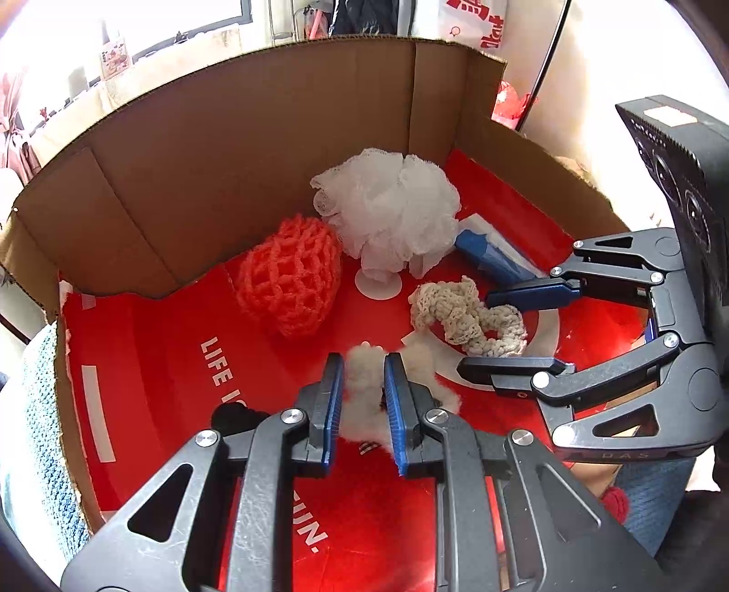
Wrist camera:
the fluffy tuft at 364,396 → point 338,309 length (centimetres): 6.5
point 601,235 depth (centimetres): 15.9
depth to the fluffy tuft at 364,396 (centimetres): 12.4
